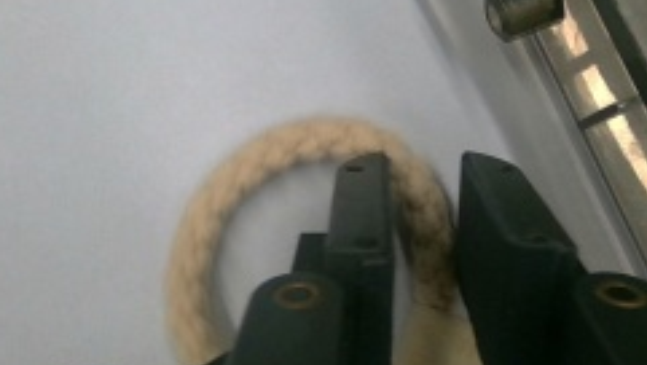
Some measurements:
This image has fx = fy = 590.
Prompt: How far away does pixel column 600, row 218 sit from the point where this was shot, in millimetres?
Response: Around 110 millimetres.

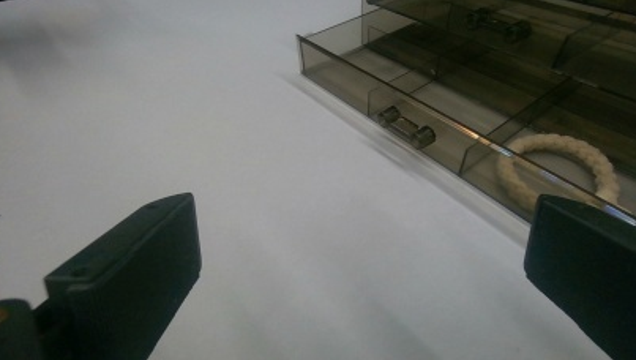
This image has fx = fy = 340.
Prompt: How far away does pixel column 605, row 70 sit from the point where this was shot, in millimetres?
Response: Around 161 millimetres.

